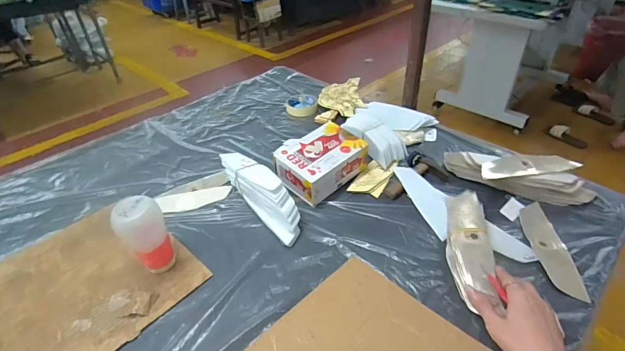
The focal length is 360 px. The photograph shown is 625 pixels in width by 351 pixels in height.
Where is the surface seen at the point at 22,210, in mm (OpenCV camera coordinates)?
(-557, 67, 687)

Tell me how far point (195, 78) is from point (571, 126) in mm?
2535

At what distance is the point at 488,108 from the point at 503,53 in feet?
1.083

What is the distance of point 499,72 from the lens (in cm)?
202.5

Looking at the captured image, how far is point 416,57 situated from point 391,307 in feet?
1.881

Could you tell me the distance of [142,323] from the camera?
497 millimetres

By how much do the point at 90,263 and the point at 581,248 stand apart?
0.790m

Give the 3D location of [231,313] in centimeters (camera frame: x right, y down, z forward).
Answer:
(-11.4, 19.6, 50.7)

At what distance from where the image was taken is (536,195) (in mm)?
643

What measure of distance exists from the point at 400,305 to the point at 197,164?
52.0 cm

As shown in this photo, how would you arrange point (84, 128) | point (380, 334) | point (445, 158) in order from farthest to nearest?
point (84, 128), point (445, 158), point (380, 334)

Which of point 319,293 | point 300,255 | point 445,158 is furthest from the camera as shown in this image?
point 445,158

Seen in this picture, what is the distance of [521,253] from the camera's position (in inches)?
22.02

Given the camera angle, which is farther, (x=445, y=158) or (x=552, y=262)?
(x=445, y=158)

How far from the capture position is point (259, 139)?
86.1 cm

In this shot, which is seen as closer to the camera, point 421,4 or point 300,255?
point 300,255

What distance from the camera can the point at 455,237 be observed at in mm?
551

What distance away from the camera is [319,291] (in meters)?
0.530

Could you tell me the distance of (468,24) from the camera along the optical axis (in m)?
2.471

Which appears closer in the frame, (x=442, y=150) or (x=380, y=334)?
(x=380, y=334)

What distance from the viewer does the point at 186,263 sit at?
57.5 cm

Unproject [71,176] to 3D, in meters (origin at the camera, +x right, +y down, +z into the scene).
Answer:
(-0.519, 0.002, 0.770)

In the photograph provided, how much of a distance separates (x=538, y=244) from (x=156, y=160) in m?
0.762
